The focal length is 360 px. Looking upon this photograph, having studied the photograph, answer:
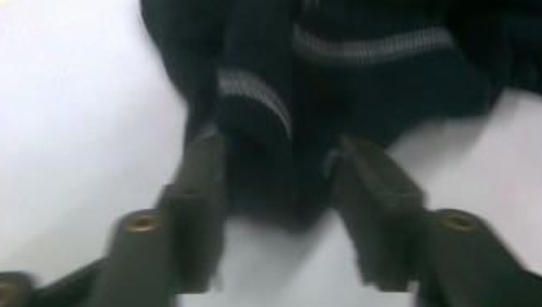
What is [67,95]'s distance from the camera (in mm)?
205

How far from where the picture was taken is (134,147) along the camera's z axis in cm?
19.1

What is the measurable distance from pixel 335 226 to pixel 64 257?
12.8 cm

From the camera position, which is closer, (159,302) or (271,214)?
(159,302)

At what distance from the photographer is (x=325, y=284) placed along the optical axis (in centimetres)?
16.5

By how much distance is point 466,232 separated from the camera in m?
0.069

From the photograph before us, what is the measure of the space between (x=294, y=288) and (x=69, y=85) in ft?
0.578

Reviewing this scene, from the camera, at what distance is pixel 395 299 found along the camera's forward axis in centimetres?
16.6

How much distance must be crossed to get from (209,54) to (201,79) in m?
0.022

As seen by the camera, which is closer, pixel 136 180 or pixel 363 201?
pixel 363 201

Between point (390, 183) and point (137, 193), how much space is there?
0.134m

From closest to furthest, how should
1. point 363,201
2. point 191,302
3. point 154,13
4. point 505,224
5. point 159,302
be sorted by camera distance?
1. point 159,302
2. point 363,201
3. point 191,302
4. point 505,224
5. point 154,13

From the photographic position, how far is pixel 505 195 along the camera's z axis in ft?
0.688

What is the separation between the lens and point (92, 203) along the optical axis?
0.169 m

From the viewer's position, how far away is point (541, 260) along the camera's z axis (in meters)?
0.189

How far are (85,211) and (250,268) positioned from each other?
84 mm

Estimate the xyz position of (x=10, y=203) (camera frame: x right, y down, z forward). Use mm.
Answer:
(-126, 24, 163)

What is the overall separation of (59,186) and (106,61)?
0.314 ft

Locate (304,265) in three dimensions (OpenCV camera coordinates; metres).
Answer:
(0.015, 0.052, 0.168)

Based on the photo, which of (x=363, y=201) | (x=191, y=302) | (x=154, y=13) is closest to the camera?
(x=363, y=201)

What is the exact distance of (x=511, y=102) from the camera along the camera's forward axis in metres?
0.258

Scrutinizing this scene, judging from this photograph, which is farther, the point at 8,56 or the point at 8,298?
the point at 8,56

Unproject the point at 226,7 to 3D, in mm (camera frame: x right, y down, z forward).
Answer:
(-30, -96, 229)
